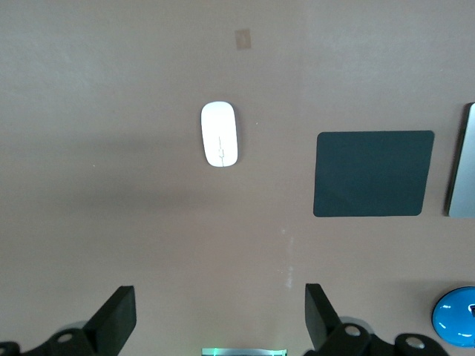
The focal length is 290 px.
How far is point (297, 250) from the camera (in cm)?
57.3
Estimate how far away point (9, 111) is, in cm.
50.3
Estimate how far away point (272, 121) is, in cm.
50.1
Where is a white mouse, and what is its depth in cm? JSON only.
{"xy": [218, 120], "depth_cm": 48.6}
